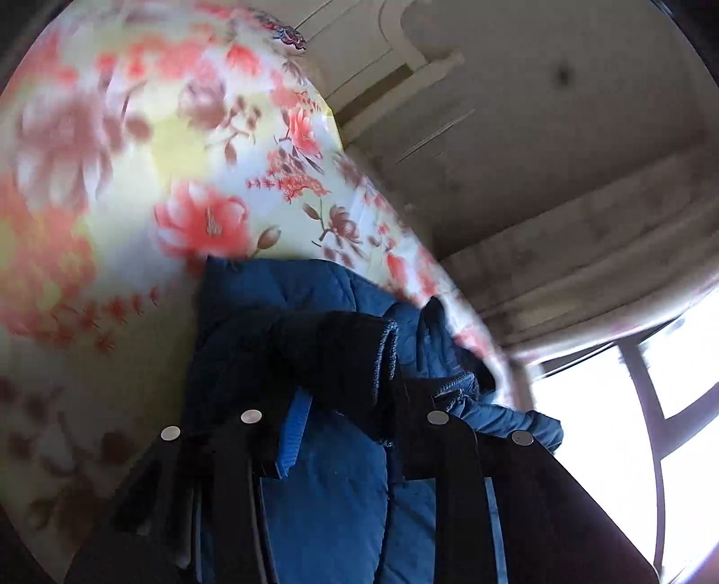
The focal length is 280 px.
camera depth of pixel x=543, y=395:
40.6 inches
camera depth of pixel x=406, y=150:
39.8 inches
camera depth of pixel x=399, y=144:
39.2 inches
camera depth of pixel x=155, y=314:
4.4 inches
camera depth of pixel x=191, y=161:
5.8 inches
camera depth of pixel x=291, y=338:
4.6 inches
